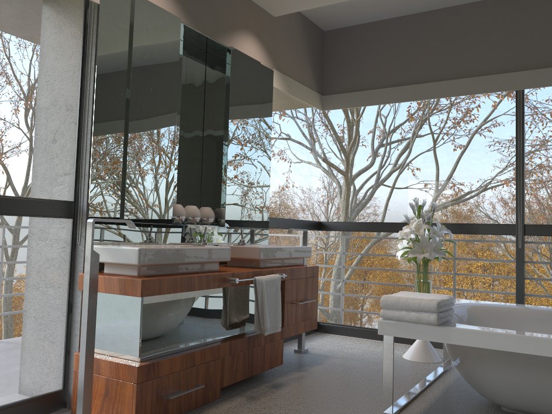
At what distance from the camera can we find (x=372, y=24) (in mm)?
4934

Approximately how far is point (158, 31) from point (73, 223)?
4.18 feet

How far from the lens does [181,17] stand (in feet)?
11.1

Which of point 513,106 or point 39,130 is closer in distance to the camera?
point 513,106

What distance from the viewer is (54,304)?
6.11 m

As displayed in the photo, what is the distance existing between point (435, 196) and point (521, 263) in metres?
12.6

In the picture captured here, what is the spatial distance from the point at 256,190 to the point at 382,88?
1690mm

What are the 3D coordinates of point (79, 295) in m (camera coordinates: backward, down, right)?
(-2.74, 0.46, -1.03)

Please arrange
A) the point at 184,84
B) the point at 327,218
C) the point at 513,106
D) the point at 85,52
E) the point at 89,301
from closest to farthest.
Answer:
the point at 89,301, the point at 85,52, the point at 184,84, the point at 513,106, the point at 327,218

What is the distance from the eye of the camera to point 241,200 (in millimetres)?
3909

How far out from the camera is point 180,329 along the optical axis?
2.75 metres

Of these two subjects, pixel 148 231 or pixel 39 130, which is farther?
pixel 39 130

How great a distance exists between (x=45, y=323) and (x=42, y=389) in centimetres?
75

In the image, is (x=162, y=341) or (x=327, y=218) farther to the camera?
(x=327, y=218)

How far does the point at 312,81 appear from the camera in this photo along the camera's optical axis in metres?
4.98

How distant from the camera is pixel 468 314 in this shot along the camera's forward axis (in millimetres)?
3485

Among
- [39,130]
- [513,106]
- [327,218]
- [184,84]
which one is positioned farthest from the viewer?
[327,218]

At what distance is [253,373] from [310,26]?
129 inches

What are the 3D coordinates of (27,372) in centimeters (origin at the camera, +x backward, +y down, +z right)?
(-594, 188, -282)

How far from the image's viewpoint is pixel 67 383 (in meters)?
2.74

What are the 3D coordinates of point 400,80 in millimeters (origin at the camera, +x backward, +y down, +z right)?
(-4755, -1162, 1146)

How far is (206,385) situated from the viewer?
9.38 feet

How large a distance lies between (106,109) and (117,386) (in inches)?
57.0
